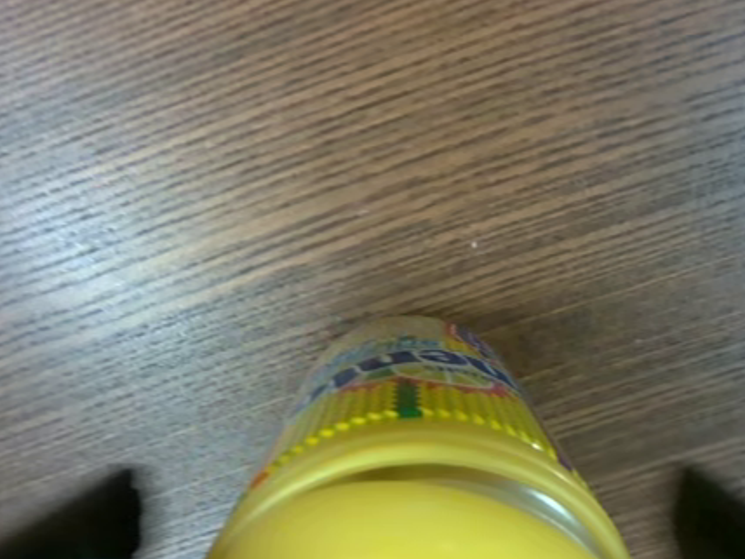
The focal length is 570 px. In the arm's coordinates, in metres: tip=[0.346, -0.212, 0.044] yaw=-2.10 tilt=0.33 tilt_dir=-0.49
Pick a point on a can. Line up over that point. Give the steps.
Can: pixel (416, 502)
Spot straight below the gripper: (406, 396)
Gap right in the picture: about 0.002 m
Gap up in the picture: about 0.018 m, ignoring height (the point only appears below the landing spot because of the viewpoint)
Picture right, in the arm's axes = (cos(yaw), sin(yaw)) = (cos(-2.10), sin(-2.10)) = (-0.505, -0.863)
Picture up, in the arm's axes = (-sin(yaw), cos(yaw)) = (0.863, -0.505)
Move = gap right * picture right + gap up * picture up = 0.002 * (-0.505, -0.863) + 0.018 * (0.863, -0.505) = (0.015, -0.011) m
New position = tip + move = (0.346, -0.212) + (0.015, -0.011) = (0.361, -0.223) m
Length of the move = sqrt(0.015^2 + (-0.011)^2) = 0.019 m
Lined up already (within 0.02 m)? 0.019 < 0.02, so yes
